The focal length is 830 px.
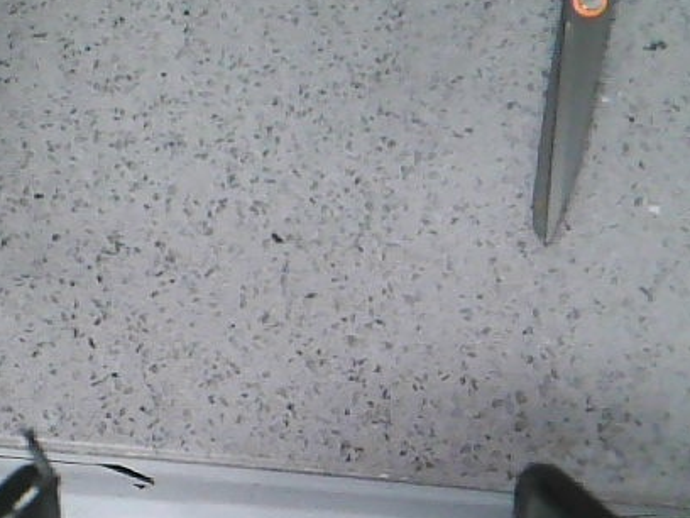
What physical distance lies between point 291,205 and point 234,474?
8.3cm

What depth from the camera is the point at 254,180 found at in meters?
0.256

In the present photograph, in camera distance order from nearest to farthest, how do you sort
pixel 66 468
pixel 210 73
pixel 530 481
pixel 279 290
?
pixel 530 481 < pixel 66 468 < pixel 279 290 < pixel 210 73

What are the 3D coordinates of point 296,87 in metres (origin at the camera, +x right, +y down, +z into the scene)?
(-0.016, -0.055, 0.268)

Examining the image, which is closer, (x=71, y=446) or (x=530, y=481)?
(x=530, y=481)

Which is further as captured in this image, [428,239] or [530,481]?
[428,239]

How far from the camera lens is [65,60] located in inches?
10.38

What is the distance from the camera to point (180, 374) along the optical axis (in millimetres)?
235

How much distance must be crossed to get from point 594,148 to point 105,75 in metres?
0.157

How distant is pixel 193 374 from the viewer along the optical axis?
0.773 ft

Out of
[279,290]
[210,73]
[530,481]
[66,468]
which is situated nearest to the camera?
[530,481]

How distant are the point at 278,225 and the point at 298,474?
0.245 feet

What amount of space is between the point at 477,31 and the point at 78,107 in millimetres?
131

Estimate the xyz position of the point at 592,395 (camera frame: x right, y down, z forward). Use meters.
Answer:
(0.072, 0.040, 0.244)

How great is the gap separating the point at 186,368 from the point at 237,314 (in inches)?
0.86

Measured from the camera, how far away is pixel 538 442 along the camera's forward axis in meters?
0.238

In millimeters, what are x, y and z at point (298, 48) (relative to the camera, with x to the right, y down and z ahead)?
(-15, -68, 272)

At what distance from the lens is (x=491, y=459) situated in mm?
235

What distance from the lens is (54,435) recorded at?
227 mm

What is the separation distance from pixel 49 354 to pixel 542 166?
15.9 centimetres

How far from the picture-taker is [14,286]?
239 millimetres

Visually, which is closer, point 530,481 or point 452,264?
point 530,481

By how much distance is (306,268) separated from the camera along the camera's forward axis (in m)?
0.249
